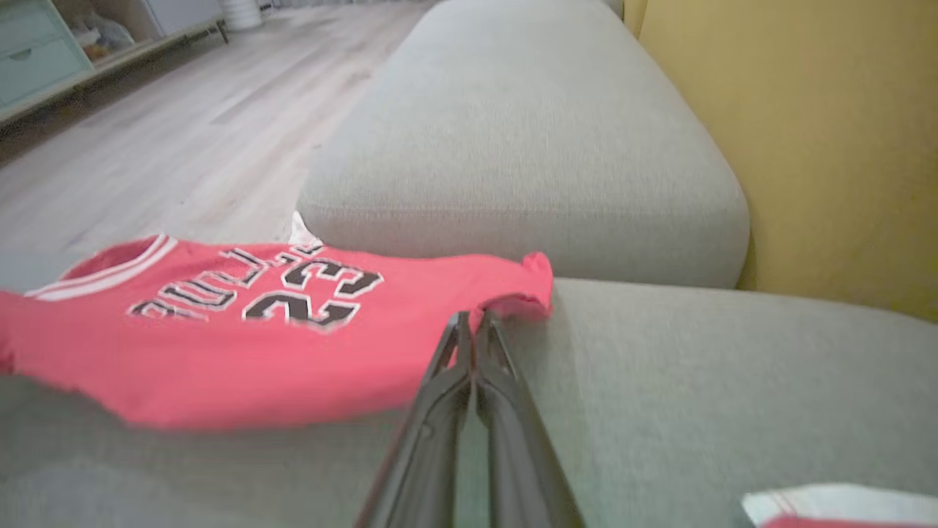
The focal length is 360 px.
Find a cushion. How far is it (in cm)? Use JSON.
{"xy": [522, 145], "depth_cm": 42.6}
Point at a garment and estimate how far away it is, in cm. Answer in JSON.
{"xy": [229, 336], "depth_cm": 22.2}
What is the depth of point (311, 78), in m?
1.695
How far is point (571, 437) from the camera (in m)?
0.184
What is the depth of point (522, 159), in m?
0.413
